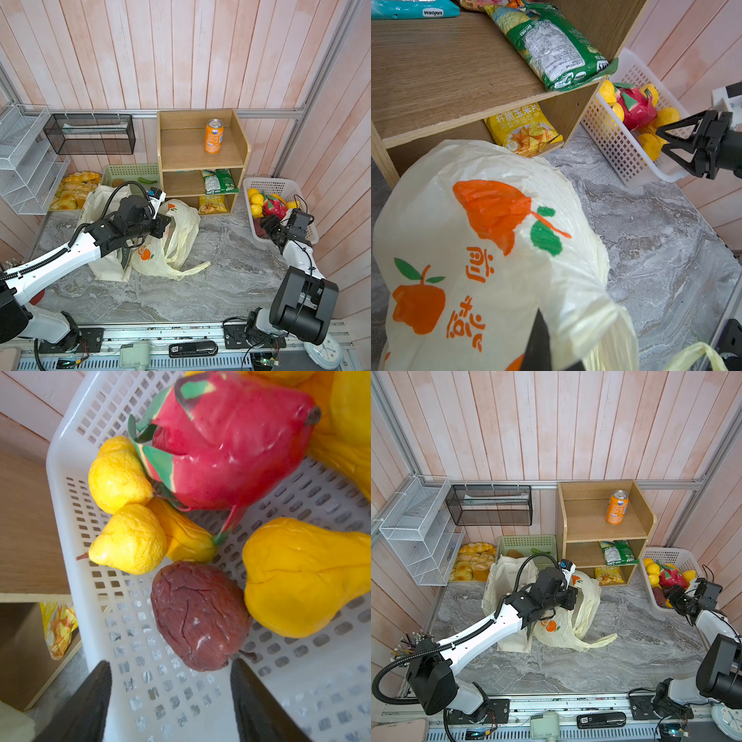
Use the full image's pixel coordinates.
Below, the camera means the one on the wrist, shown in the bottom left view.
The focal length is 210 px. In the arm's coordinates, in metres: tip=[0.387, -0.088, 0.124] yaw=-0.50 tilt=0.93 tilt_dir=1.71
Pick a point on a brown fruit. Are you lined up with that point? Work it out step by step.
Brown fruit: at (199, 615)
Spot straight below the gripper: (208, 654)
Offset right in the image ≈ -0.003 m
Offset up in the image ≈ 0.021 m
Image right, in the arm's axes = (cos(yaw), sin(yaw)) = (cos(-0.50), sin(-0.50)) = (0.878, -0.479)
Image up, in the arm's axes = (-sin(yaw), cos(yaw)) = (0.479, 0.878)
Move = offset right × image right + offset up × image up = -0.003 × (0.878, -0.479) + 0.021 × (0.479, 0.878) = (0.007, 0.020) m
Goal = tip + move = (0.387, -0.088) + (0.007, 0.020) = (0.394, -0.068) m
Distance to move = √(0.007² + 0.020²) = 0.021 m
Lined up (within 0.02 m)? 0.021 ≥ 0.02, so no
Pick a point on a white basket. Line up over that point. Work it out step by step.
White basket: at (58, 499)
Spot straight below the gripper: (208, 654)
Offset right in the image ≈ -0.142 m
Offset up in the image ≈ 0.126 m
Image right, in the arm's axes = (cos(yaw), sin(yaw)) = (cos(-0.50), sin(-0.50)) = (0.878, -0.479)
Image up, in the arm's axes = (-sin(yaw), cos(yaw)) = (0.479, 0.878)
Move = offset right × image right + offset up × image up = -0.142 × (0.878, -0.479) + 0.126 × (0.479, 0.878) = (-0.064, 0.179) m
Goal = tip + move = (0.387, -0.088) + (-0.064, 0.179) = (0.323, 0.091) m
Distance to move = √((-0.064)² + 0.179²) = 0.190 m
Lined up before the move (within 0.02 m)? 0.190 ≥ 0.02, so no
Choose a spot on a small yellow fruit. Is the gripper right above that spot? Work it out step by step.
Small yellow fruit: at (128, 539)
Spot straight below the gripper: (208, 654)
Offset right in the image ≈ -0.049 m
Offset up in the image ≈ 0.073 m
Image right, in the arm's axes = (cos(yaw), sin(yaw)) = (cos(-0.50), sin(-0.50)) = (0.878, -0.479)
Image up, in the arm's axes = (-sin(yaw), cos(yaw)) = (0.479, 0.878)
Move = offset right × image right + offset up × image up = -0.049 × (0.878, -0.479) + 0.073 × (0.479, 0.878) = (-0.008, 0.088) m
Goal = tip + move = (0.387, -0.088) + (-0.008, 0.088) = (0.379, 0.000) m
Distance to move = √((-0.008)² + 0.088²) = 0.088 m
Lined up (within 0.02 m)? 0.088 ≥ 0.02, so no
